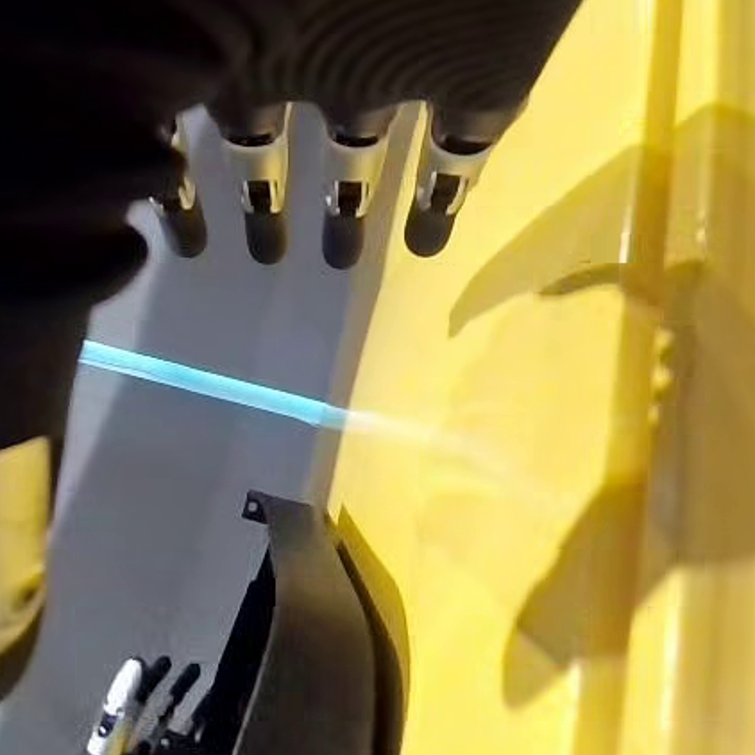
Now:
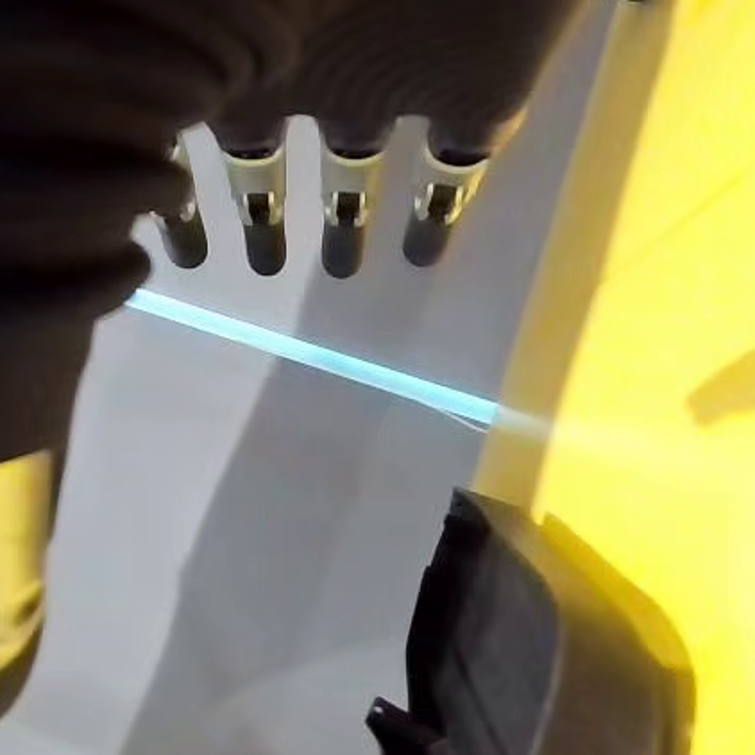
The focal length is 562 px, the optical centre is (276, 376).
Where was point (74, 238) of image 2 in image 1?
on the gripper
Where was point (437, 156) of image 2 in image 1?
on the gripper
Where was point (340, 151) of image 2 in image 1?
on the gripper
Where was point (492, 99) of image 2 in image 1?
on the gripper
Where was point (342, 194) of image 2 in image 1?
on the gripper
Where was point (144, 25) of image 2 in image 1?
on the gripper
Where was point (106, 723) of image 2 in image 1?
out of view
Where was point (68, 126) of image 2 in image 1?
on the gripper
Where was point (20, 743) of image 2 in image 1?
out of view
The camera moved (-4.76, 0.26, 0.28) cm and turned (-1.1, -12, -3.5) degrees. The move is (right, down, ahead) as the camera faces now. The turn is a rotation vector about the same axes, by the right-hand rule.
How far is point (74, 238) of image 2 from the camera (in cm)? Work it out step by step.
Same point in image 1: it moves with the camera, so can't triangulate
Depth ~ 6.6 cm
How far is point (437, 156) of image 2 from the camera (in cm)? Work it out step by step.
Same point in image 1: it moves with the camera, so can't triangulate
Depth ~ 13.6 cm
